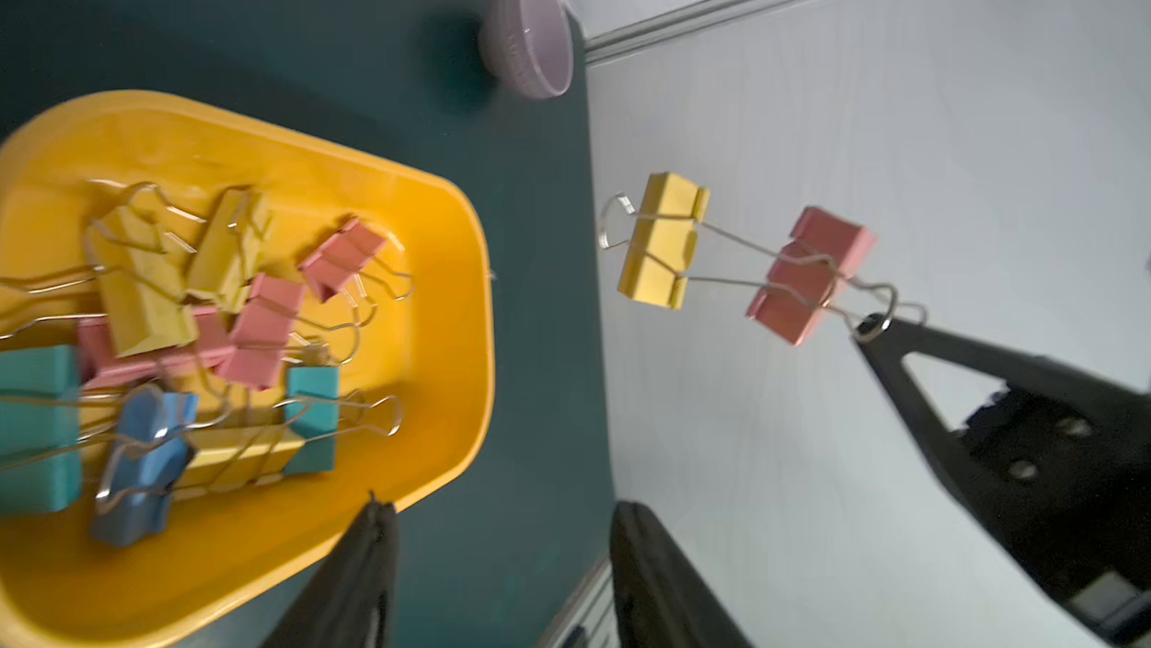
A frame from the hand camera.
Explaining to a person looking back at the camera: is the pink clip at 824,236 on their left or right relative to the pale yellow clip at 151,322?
left
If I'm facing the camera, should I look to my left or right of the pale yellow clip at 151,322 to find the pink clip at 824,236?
left
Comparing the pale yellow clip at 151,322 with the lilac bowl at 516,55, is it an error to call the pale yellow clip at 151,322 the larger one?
yes
